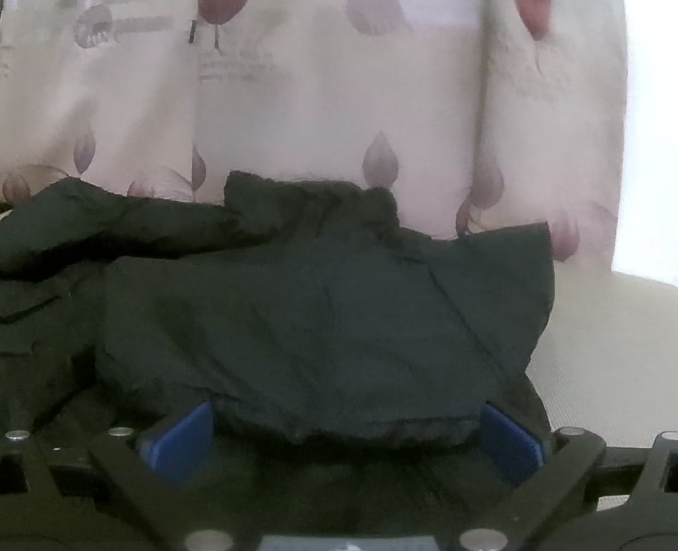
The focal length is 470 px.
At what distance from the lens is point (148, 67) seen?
1.893 feet

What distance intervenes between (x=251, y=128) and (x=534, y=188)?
0.361 meters

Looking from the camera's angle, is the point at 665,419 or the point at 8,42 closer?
the point at 665,419

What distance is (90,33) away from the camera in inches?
22.12

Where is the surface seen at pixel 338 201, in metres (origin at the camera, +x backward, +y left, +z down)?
(-0.541, 0.001, -0.086)

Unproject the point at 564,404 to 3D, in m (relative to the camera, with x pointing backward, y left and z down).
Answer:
(-0.332, -0.179, 0.101)

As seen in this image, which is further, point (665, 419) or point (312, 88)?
point (312, 88)

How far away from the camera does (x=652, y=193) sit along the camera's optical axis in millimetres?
527

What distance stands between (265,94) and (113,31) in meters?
0.274

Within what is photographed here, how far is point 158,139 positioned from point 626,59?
0.629m

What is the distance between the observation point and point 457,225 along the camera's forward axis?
1.923 feet

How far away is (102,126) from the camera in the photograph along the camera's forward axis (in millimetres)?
620

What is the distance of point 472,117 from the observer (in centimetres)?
53.0

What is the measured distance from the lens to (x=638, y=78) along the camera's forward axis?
0.464 metres

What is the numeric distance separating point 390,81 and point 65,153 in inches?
20.06

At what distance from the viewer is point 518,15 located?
467mm

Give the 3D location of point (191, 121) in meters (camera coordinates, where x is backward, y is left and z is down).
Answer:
(-0.590, 0.200, -0.209)

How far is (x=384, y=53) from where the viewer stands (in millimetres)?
513

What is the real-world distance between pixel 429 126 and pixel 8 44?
2.205 ft

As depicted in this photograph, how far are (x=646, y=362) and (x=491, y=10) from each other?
1.421 feet
